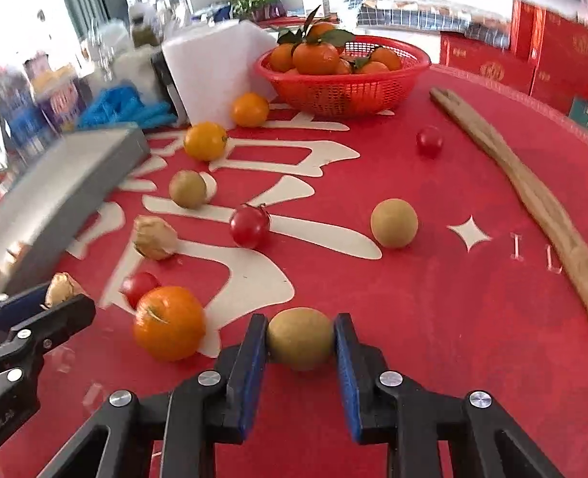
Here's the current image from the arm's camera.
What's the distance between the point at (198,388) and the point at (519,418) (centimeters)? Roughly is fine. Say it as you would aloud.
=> thirteen centimetres
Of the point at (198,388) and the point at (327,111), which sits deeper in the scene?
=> the point at (327,111)
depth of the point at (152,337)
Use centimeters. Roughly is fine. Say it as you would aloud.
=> eleven centimetres
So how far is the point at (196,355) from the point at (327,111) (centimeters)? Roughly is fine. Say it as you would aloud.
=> twenty-one centimetres
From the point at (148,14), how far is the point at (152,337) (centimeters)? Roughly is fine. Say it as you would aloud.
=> thirty-four centimetres
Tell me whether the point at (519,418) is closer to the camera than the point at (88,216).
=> yes
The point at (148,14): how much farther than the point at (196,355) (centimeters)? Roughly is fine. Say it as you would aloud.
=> eleven centimetres
